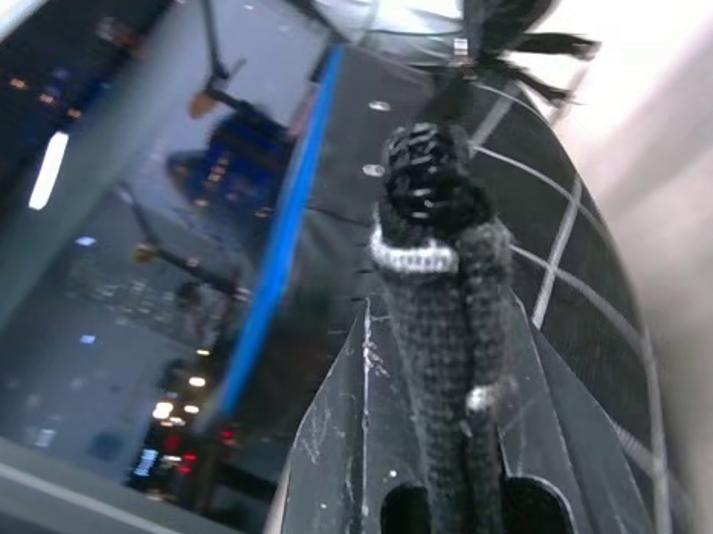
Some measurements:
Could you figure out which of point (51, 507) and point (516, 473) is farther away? point (51, 507)
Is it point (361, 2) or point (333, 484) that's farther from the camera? point (361, 2)
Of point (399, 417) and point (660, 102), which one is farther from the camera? point (660, 102)
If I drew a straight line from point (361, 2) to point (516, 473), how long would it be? about 35.9 in
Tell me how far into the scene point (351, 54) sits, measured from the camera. about 22.8 in
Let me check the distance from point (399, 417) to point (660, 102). about 11.3 in
